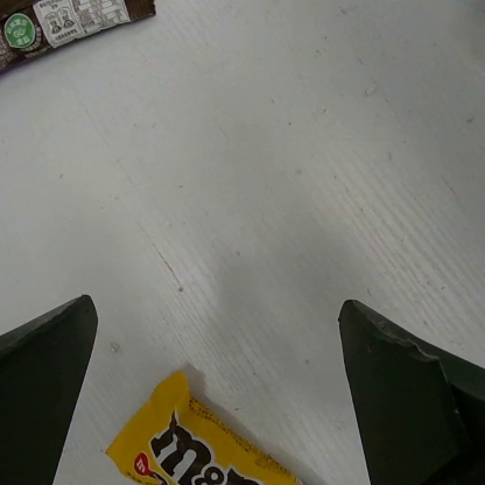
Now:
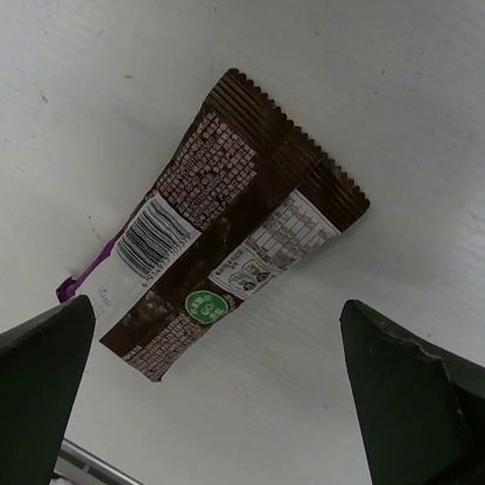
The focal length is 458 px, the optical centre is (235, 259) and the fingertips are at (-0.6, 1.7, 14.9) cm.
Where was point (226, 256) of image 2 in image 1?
out of view
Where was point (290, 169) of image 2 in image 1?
out of view
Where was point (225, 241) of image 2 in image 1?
out of view
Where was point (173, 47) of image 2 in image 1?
out of view
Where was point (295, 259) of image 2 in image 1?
[94, 23]
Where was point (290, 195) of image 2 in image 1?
out of view
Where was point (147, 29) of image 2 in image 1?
out of view
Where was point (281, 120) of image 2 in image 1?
out of view
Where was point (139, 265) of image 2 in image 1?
out of view
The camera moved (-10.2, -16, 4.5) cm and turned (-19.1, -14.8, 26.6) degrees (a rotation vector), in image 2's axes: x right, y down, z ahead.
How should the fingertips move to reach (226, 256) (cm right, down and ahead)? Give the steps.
Match in image 1: out of view, so can't triangulate
Depth ~ 16.0 cm
Right of the camera = (x - centre x) * depth / focal length = (226 - 235) * 16.0 / 458 = -0.3 cm
Down from the camera = (y - centre y) * depth / focal length = (256 - 259) * 16.0 / 458 = -0.1 cm
Offset = (right, down, depth) - fingertips = (-0.3, -0.1, 16.0) - (-0.6, 1.7, 14.9) = (0.3, -1.8, 1.1) cm
Between the fingers? no
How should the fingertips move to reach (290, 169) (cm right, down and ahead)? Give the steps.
Match in image 1: out of view, so can't triangulate
Depth ~ 14.7 cm
Right of the camera = (x - centre x) * depth / focal length = (290 - 235) * 14.7 / 458 = 1.8 cm
Down from the camera = (y - centre y) * depth / focal length = (169 - 259) * 14.7 / 458 = -2.9 cm
Offset = (right, down, depth) - fingertips = (1.8, -2.9, 14.7) - (-0.6, 1.7, 14.9) = (2.4, -4.6, -0.2) cm
Between the fingers? no
